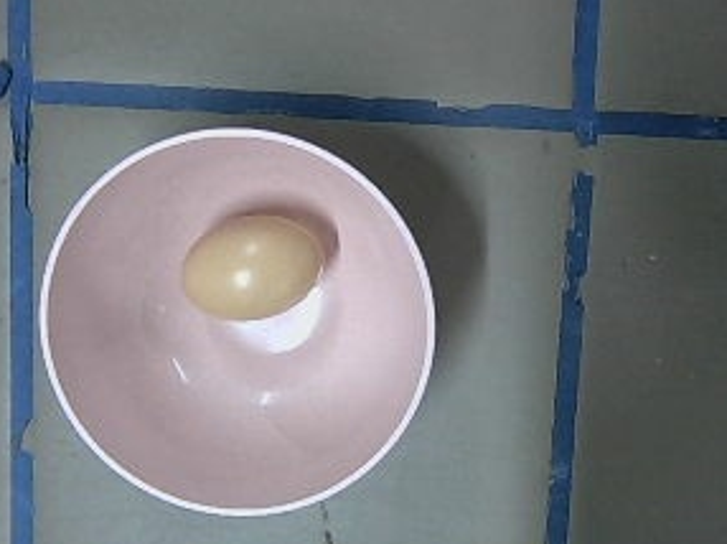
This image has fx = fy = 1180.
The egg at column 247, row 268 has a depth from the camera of 0.47 meters.
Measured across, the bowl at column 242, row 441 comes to 0.15 meters.
